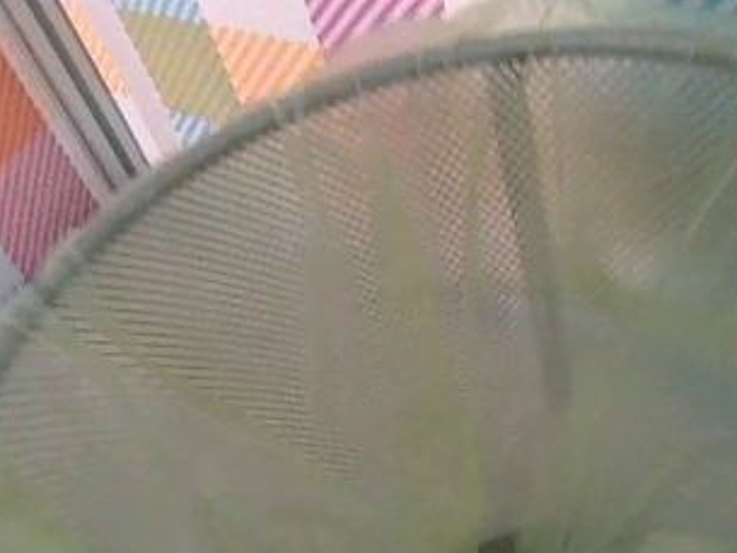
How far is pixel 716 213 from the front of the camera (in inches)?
10.02

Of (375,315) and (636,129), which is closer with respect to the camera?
(636,129)

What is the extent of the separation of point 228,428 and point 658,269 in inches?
6.27

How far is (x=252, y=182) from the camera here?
300mm

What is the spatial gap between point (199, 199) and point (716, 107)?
0.149m

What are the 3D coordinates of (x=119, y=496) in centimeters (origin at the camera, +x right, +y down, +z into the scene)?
(-8.2, 7.3, 30.8)

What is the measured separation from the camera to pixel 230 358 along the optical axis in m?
0.338

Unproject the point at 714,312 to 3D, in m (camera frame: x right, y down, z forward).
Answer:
(0.096, 0.010, 0.280)

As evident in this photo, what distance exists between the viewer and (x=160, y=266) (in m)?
0.302

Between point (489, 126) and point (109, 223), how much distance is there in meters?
0.118

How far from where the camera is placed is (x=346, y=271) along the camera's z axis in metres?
0.333

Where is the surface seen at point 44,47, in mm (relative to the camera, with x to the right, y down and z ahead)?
(-232, -165, 656)

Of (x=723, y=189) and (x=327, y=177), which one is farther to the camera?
(x=327, y=177)

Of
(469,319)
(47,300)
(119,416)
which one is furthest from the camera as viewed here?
(469,319)

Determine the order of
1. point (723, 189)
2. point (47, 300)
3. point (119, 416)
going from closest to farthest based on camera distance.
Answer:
point (723, 189) < point (47, 300) < point (119, 416)

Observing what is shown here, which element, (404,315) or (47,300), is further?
(404,315)

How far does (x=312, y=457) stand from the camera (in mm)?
373

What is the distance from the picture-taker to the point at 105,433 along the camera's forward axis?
0.306 m

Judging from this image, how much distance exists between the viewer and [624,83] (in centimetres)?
25.2

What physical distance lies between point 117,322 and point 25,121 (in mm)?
445

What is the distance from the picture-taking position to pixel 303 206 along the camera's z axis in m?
0.310

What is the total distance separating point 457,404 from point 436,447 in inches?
0.86

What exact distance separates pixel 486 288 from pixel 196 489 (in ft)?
0.408
